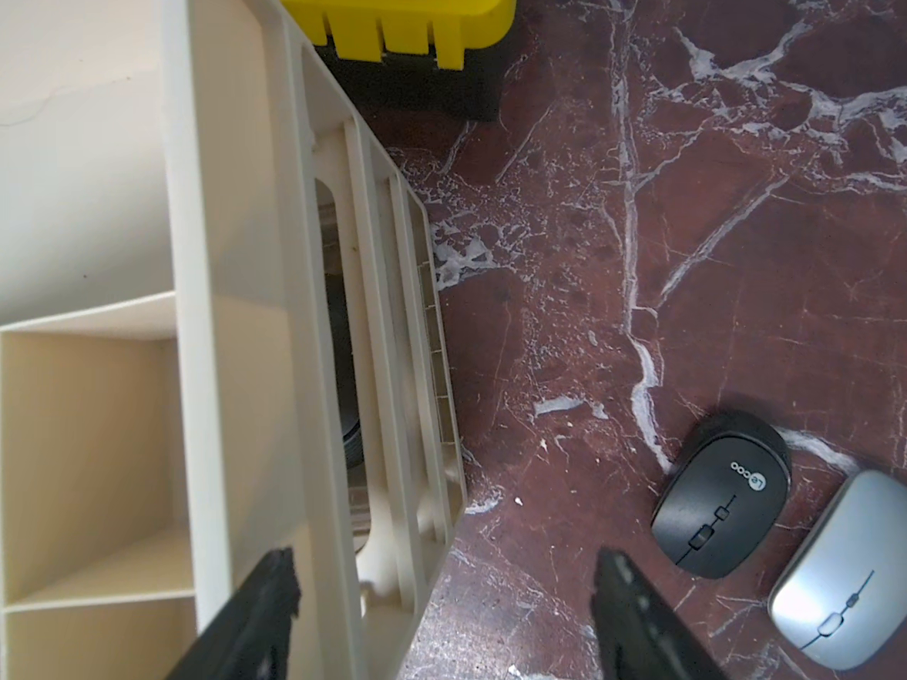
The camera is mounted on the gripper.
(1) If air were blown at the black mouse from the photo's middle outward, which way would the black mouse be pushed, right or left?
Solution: right
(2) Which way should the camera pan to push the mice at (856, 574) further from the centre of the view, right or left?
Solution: left
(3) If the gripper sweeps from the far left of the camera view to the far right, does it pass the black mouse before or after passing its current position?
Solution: after
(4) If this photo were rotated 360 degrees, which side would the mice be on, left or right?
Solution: right
